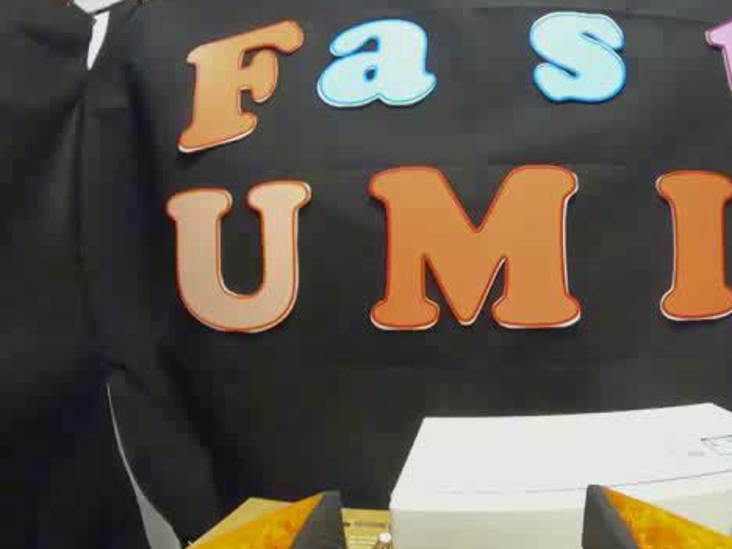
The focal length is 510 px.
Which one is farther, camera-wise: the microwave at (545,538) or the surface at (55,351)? The surface at (55,351) is farther.
